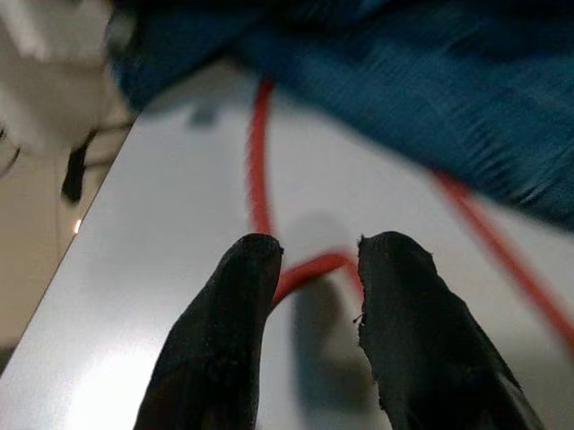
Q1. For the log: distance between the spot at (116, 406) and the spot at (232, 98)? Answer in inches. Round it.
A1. about 5 in

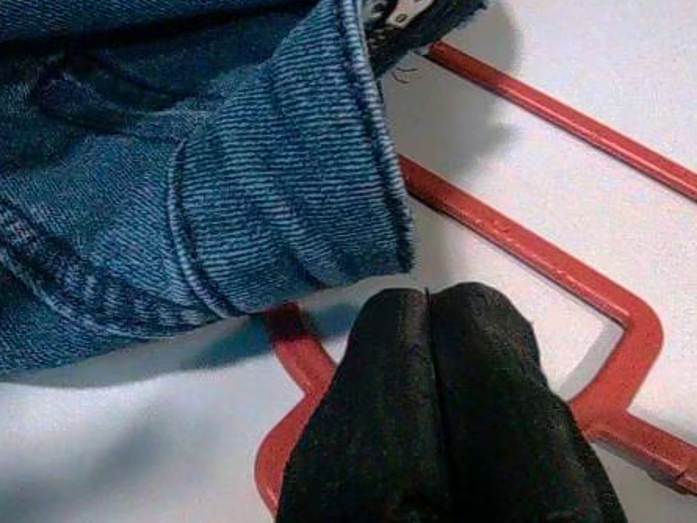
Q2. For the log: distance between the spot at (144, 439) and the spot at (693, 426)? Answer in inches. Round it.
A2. about 4 in

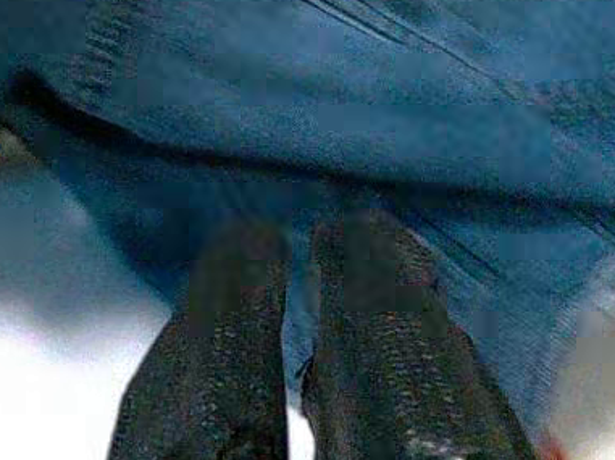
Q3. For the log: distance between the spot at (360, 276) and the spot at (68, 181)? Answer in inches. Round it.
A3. about 5 in

